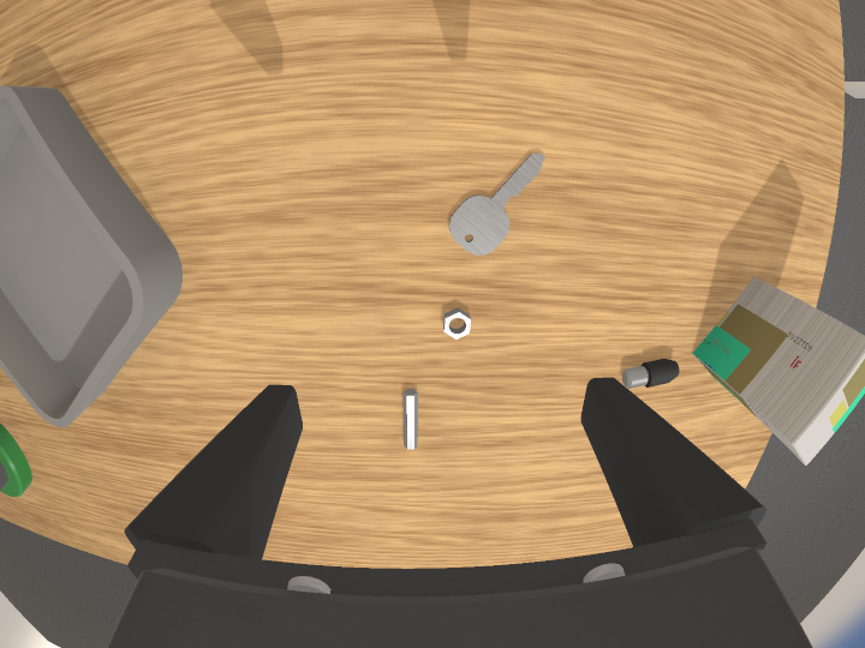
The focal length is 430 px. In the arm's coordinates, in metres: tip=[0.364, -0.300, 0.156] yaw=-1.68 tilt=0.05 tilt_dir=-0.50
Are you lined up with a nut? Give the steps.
Nut: at (460, 330)
Going straight down, the gripper lands at: (428, 263)
Gap right in the picture ≈ 0.016 m
Gap up in the picture ≈ -0.034 m
Picture right, in the arm's axes = (cos(yaw), sin(yaw)) = (cos(-1.68), sin(-1.68)) = (-0.109, -0.994)
Picture up, in the arm's axes = (-sin(yaw), cos(yaw)) = (0.994, -0.109)
Move = gap right × picture right + gap up × picture up = 0.016 × (-0.109, -0.994) + (-0.034) × (0.994, -0.109) = (-0.036, -0.012) m
Goal = tip + move = (0.364, -0.300) + (-0.036, -0.012) = (0.328, -0.312) m
Distance to move = √((-0.036)² + (-0.012)²) = 0.038 m
Lined up (within 0.02 m)? 0.038 ≥ 0.02, so no
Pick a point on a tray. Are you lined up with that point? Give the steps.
Tray: at (66, 261)
Going straight down, the gripper lands at: (428, 263)
Gap right in the picture ≈ -0.219 m
Gap up in the picture ≈ 0.016 m
Picture right, in the arm's axes = (cos(yaw), sin(yaw)) = (cos(-1.68), sin(-1.68)) = (-0.109, -0.994)
Picture up, in the arm's axes = (-sin(yaw), cos(yaw)) = (0.994, -0.109)
Move = gap right × picture right + gap up × picture up = -0.219 × (-0.109, -0.994) + 0.016 × (0.994, -0.109) = (0.040, 0.216) m
Goal = tip + move = (0.364, -0.300) + (0.040, 0.216) = (0.404, -0.084) m
Distance to move = √(0.040² + 0.216²) = 0.220 m
Lined up (within 0.02 m)? 0.220 ≥ 0.02, so no
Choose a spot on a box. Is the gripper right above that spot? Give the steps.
Box: at (787, 365)
Going straight down, the gripper lands at: (428, 263)
Gap right in the picture ≈ 0.179 m
Gap up in the picture ≈ -0.033 m
Picture right, in the arm's axes = (cos(yaw), sin(yaw)) = (cos(-1.68), sin(-1.68)) = (-0.109, -0.994)
Picture up, in the arm's axes = (-sin(yaw), cos(yaw)) = (0.994, -0.109)
Move = gap right × picture right + gap up × picture up = 0.179 × (-0.109, -0.994) + (-0.033) × (0.994, -0.109) = (-0.052, -0.174) m
Goal = tip + move = (0.364, -0.300) + (-0.052, -0.174) = (0.312, -0.474) m
Distance to move = √((-0.052)² + (-0.174)²) = 0.182 m
Lined up (within 0.02 m)? 0.182 ≥ 0.02, so no
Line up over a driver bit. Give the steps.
Driver bit: at (410, 419)
Going straight down, the gripper lands at: (428, 263)
Gap right in the picture ≈ -0.012 m
Gap up in the picture ≈ -0.086 m
Picture right, in the arm's axes = (cos(yaw), sin(yaw)) = (cos(-1.68), sin(-1.68)) = (-0.109, -0.994)
Picture up, in the arm's axes = (-sin(yaw), cos(yaw)) = (0.994, -0.109)
Move = gap right × picture right + gap up × picture up = -0.012 × (-0.109, -0.994) + (-0.086) × (0.994, -0.109) = (-0.084, 0.021) m
Goal = tip + move = (0.364, -0.300) + (-0.084, 0.021) = (0.280, -0.279) m
Distance to move = √((-0.084)² + 0.021²) = 0.087 m
Already lined up (within 0.02 m)? 0.087 ≥ 0.02, so no
